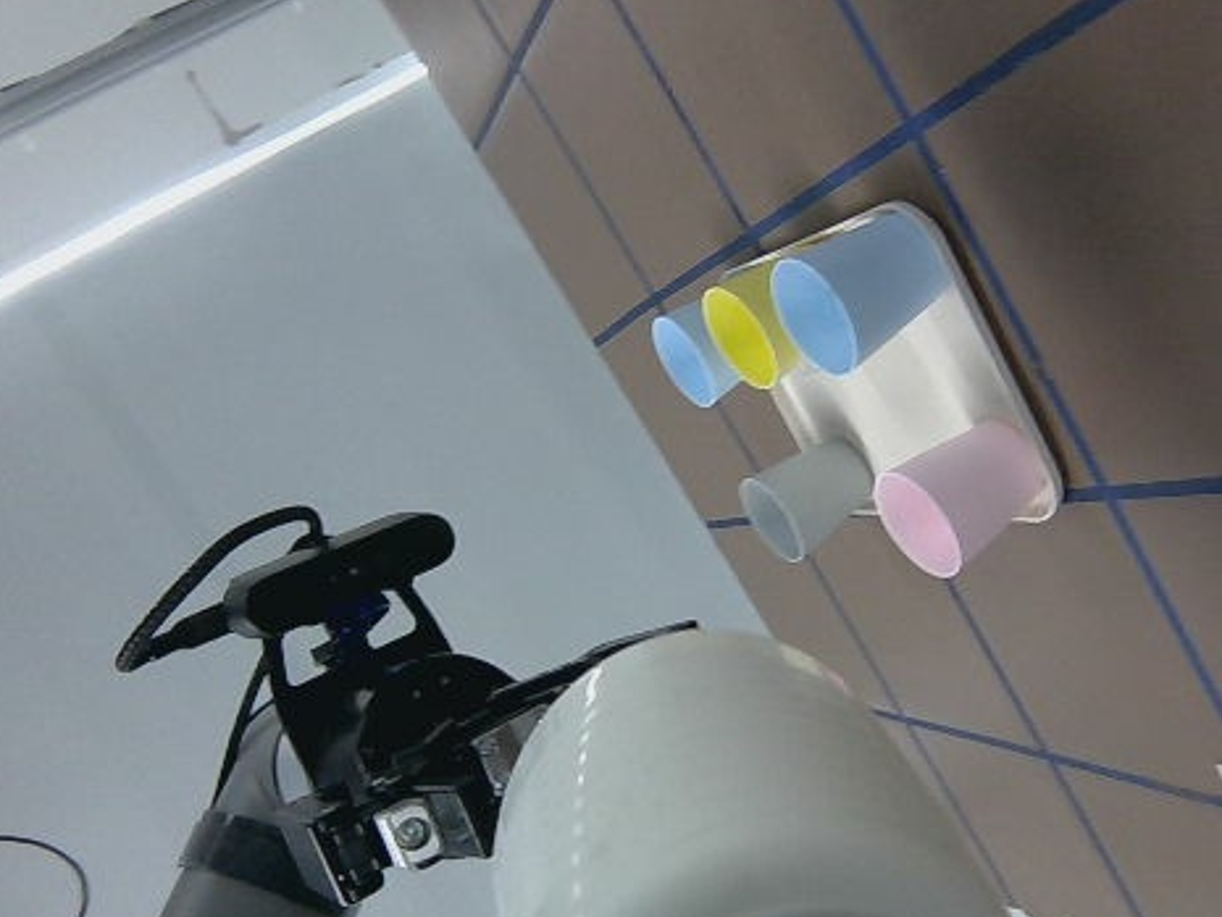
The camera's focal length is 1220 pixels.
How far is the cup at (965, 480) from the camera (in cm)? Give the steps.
Real size ≈ 10.3 cm
Edges: (897, 545), (1017, 431)
Apparent size = sqrt((1017 - 897)^2 + (545 - 431)^2) = 166 px
Distance = focal length * real size / apparent size = 1220 * 10.3 / 166 = 75.7 cm
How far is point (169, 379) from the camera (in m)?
2.21
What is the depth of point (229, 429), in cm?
225.0
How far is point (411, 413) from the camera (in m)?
2.35
